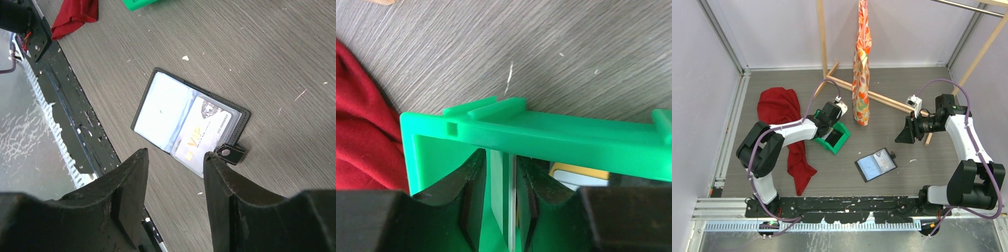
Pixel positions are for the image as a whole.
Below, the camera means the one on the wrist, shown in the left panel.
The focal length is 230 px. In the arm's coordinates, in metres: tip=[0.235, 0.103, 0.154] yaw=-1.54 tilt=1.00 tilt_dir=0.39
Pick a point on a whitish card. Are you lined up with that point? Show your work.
Whitish card: at (206, 131)
Spot straight below the gripper: (225, 148)
Offset right in the picture ≈ -0.031 m
Offset up in the picture ≈ 0.020 m
Picture right, in the arm's axes = (cos(yaw), sin(yaw)) = (cos(-1.54), sin(-1.54)) = (0.031, -1.000)
Picture up, in the arm's axes = (-sin(yaw), cos(yaw)) = (1.000, 0.031)
Move = offset right * picture right + offset up * picture up = -0.031 * (0.031, -1.000) + 0.020 * (1.000, 0.031) = (0.019, 0.032) m
Goal = tip + move = (0.235, 0.103) + (0.019, 0.032) = (0.254, 0.135) m
Length of the move = sqrt(0.019^2 + 0.032^2) = 0.037 m
Lined up (within 0.02 m)? 0.037 >= 0.02, so no
